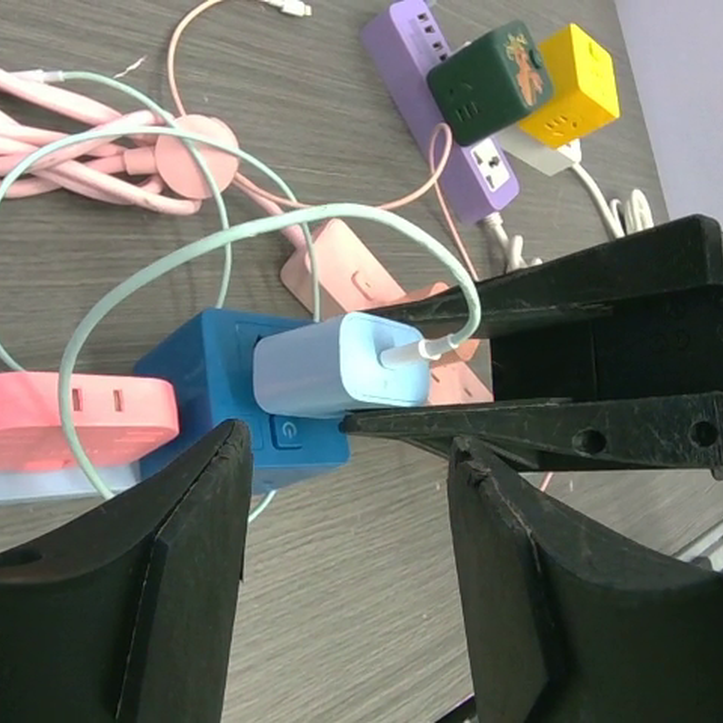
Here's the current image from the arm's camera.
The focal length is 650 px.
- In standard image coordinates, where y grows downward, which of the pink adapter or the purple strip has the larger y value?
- The pink adapter.
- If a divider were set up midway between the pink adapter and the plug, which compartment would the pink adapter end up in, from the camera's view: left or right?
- Left.
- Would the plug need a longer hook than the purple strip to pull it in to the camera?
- No.
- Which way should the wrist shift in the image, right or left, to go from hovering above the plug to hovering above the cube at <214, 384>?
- Left.
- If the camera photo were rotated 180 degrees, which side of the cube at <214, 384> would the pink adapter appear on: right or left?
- Right.
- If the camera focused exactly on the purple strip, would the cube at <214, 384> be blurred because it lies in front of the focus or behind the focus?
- In front of the focus.
